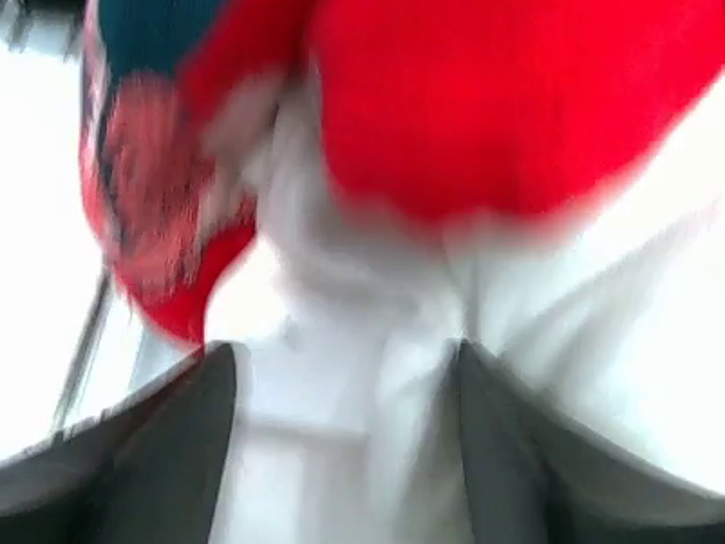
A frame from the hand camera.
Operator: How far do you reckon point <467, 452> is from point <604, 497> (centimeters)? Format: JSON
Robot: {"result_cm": 6.9}
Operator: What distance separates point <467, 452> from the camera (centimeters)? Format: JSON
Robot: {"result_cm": 14.0}
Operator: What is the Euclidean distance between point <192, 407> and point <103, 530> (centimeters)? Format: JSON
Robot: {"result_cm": 3.8}
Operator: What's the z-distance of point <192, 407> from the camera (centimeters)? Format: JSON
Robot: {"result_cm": 11.7}
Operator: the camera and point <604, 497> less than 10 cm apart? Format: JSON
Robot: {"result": true}
